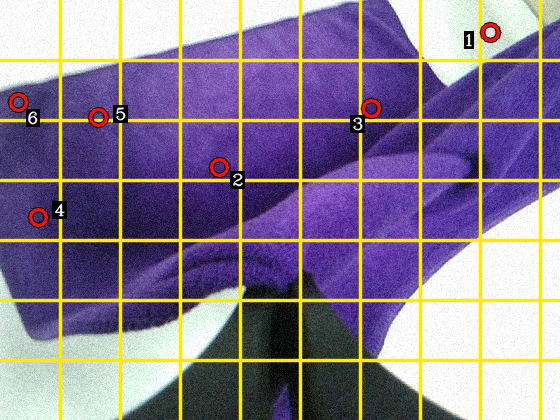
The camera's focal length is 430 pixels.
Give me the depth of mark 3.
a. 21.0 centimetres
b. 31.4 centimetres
b
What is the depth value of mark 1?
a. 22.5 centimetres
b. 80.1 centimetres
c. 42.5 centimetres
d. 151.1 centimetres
c
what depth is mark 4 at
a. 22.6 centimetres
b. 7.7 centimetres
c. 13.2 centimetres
a
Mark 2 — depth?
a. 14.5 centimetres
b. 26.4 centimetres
b
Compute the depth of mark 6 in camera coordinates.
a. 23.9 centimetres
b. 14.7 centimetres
a
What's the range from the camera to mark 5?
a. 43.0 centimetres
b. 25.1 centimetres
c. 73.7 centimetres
b
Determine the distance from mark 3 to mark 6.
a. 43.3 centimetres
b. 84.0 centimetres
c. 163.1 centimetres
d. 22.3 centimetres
d
